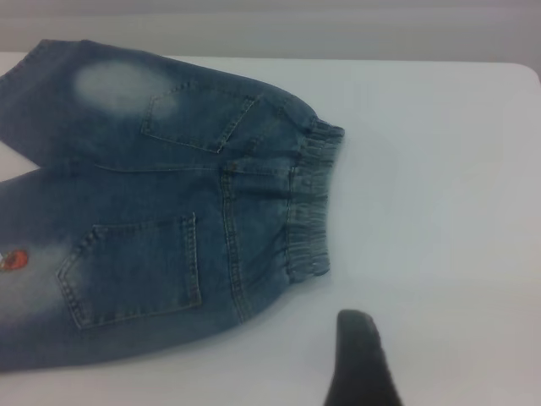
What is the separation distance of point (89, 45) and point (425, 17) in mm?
480

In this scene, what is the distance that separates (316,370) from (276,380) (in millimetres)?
35

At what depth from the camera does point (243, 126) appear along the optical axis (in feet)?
2.01

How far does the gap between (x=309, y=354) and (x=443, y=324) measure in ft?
0.41

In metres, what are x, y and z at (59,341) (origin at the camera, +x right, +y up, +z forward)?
(-0.186, -0.120, 0.466)

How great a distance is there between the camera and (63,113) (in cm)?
65.2

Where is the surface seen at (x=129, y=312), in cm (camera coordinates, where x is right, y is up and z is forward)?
(-12.6, -9.6, 47.5)

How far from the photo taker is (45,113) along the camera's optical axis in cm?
65.6

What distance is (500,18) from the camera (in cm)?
71.4

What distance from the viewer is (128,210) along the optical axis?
544 mm

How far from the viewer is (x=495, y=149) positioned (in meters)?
0.60

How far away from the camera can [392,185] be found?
57.4cm

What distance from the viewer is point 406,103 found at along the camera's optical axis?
66.3 centimetres

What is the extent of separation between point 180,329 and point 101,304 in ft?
0.26

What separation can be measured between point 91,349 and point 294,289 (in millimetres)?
191

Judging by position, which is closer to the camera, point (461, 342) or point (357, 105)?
point (461, 342)

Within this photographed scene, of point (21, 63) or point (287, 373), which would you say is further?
point (21, 63)

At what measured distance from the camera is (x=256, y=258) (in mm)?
498

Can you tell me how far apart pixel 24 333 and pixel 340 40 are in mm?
574

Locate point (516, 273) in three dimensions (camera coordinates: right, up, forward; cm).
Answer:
(23.9, -6.3, 49.5)

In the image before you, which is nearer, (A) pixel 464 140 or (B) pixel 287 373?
(B) pixel 287 373
